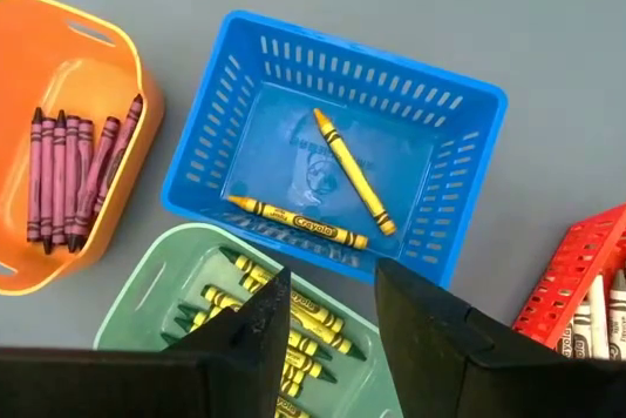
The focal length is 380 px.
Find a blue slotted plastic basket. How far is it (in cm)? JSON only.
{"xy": [461, 172], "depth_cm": 20.0}
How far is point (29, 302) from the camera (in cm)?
25.8
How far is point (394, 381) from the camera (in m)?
0.089
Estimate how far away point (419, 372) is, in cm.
7.6
